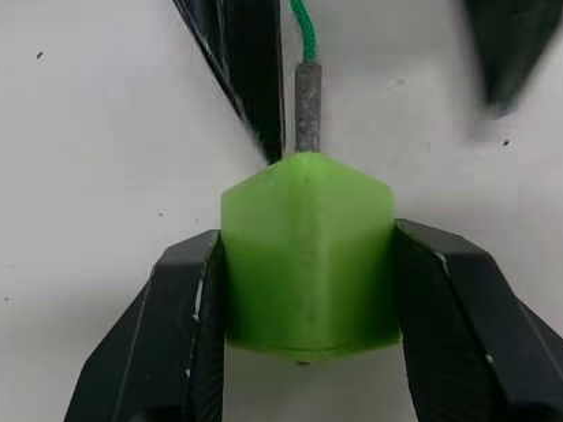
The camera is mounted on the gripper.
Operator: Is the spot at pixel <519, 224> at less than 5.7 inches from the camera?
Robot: Yes
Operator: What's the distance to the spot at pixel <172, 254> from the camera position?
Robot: 3.3 inches
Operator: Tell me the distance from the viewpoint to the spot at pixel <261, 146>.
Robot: 3.7 inches
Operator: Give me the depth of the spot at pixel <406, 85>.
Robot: 4.2 inches
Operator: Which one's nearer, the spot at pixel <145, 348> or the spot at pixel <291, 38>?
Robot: The spot at pixel <145, 348>
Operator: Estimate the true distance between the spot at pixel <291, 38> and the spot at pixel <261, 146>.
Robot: 1.0 inches
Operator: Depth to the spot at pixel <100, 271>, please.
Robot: 3.9 inches
